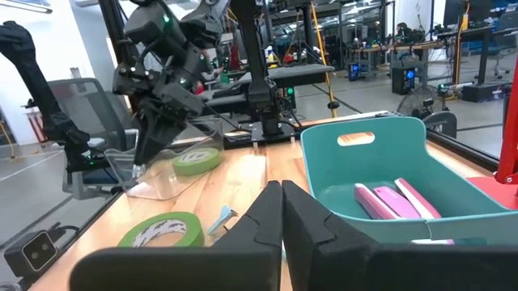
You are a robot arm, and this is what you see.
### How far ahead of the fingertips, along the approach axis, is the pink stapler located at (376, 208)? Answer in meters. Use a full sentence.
In the pointing direction, the distance still to close between the jaws and the pink stapler located at (376, 208) is 0.202 meters.

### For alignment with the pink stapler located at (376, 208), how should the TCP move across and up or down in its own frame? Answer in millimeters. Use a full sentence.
Aligning the claw with the pink stapler located at (376, 208) in the gripper's own frame takes 147 millimeters right and 144 millimeters down.

